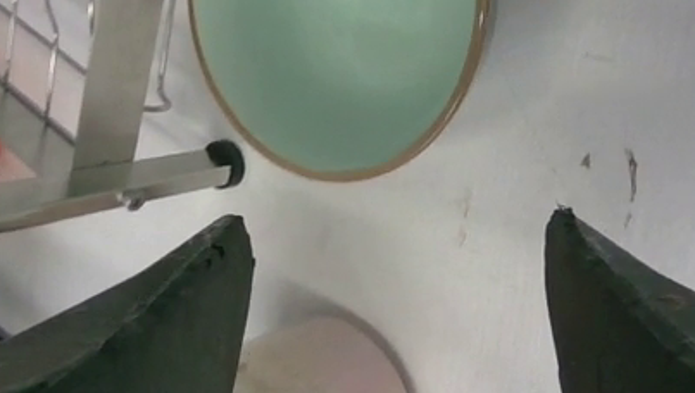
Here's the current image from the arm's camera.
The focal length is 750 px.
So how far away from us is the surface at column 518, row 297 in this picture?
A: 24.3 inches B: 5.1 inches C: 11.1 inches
C
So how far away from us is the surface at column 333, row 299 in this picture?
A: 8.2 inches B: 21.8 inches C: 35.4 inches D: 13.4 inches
D
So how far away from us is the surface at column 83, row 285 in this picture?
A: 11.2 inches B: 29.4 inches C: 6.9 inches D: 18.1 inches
D
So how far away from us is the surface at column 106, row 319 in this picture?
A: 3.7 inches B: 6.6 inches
A
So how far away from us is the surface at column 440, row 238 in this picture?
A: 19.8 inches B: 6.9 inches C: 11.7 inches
C
